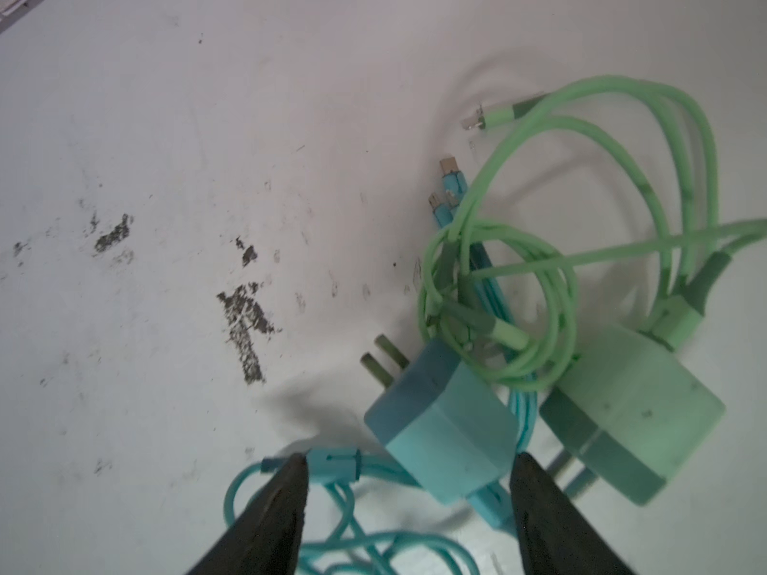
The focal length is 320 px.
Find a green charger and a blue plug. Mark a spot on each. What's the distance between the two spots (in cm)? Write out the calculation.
Green charger: pixel (636, 414), depth ≈ 10.8 cm
Blue plug: pixel (443, 424), depth ≈ 11.1 cm
Difference in the image plane ≈ 6.4 cm
Depth difference = 11.1 − 10.8 = 0.3 cm
Straight-line distance = √(difference in the image plane² + depth difference²) = √(6.4² + 0.3²) = 6.4 cm
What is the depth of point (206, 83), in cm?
17.1
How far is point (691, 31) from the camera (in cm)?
13.8
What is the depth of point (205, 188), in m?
0.168
